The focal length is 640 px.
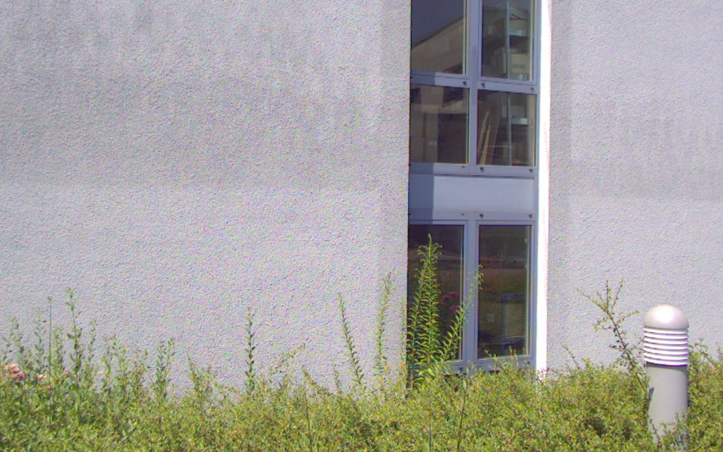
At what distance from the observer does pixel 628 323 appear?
28.3ft

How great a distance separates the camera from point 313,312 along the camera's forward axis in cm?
671

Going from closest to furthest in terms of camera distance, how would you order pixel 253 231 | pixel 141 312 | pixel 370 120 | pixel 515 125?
pixel 141 312 → pixel 253 231 → pixel 370 120 → pixel 515 125

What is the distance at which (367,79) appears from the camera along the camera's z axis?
691 centimetres

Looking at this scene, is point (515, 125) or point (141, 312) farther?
point (515, 125)

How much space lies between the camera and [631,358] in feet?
28.7

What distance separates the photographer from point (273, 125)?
6.46 m

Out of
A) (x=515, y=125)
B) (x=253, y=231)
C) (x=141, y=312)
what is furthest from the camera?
(x=515, y=125)

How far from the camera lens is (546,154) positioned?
317 inches

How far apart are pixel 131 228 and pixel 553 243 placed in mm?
4978

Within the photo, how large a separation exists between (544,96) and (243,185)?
3890 millimetres

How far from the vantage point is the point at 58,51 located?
18.2ft

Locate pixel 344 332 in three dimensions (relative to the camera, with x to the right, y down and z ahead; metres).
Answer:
(-0.19, 1.09, 6.84)

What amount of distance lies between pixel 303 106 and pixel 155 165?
164 cm

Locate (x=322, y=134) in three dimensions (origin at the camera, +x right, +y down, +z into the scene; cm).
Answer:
(-41, -92, 670)

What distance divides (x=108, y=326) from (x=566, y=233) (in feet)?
17.9

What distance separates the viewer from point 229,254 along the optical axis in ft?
20.7

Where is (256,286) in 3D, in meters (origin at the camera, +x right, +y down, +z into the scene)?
(-1.07, 0.58, 6.42)

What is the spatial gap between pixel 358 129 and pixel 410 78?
0.80m

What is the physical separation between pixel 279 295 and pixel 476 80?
3.41 metres

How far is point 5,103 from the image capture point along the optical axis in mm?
5338

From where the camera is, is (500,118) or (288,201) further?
(500,118)

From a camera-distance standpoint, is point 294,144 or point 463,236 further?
point 463,236
